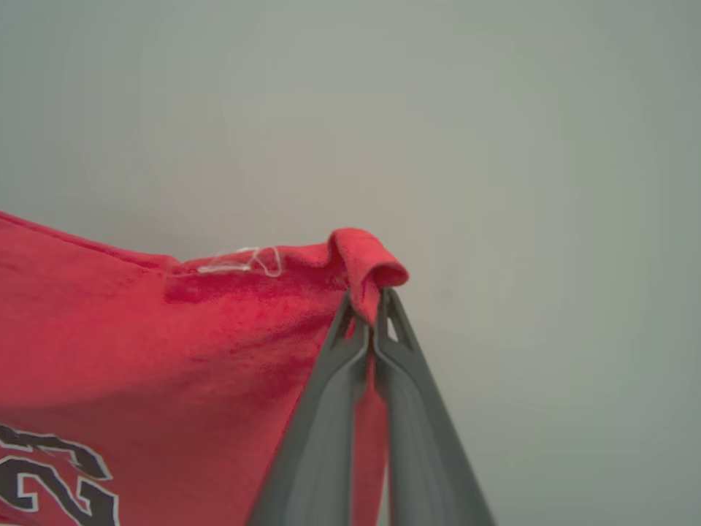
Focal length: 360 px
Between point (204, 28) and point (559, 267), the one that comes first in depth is point (559, 267).
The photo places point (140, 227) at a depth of 34 centimetres.
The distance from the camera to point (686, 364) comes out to 29 centimetres.
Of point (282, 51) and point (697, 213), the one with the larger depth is point (282, 51).
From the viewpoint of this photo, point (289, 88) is 32 centimetres away.
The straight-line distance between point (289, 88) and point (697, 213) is 35 centimetres.
